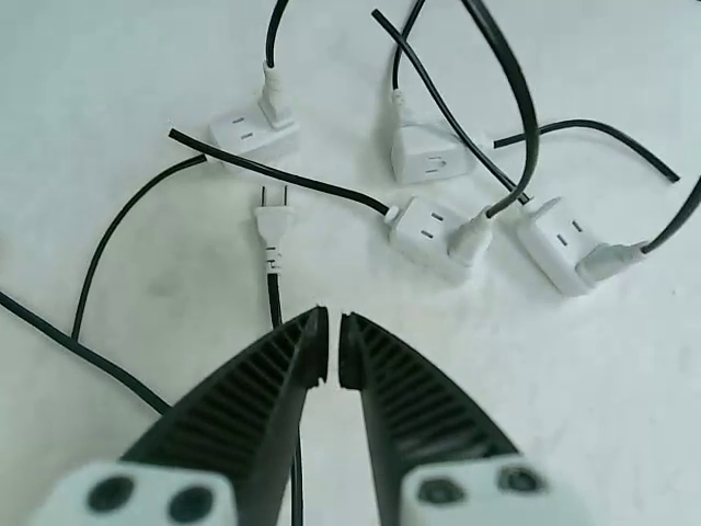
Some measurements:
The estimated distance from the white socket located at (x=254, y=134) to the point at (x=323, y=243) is 2.9 inches.
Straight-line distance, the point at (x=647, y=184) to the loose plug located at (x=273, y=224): 8.7 inches.
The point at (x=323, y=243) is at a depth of 11.0 inches.
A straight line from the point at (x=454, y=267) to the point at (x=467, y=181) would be 2.4 inches long.
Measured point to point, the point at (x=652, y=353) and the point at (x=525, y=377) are 2.7 inches apart.
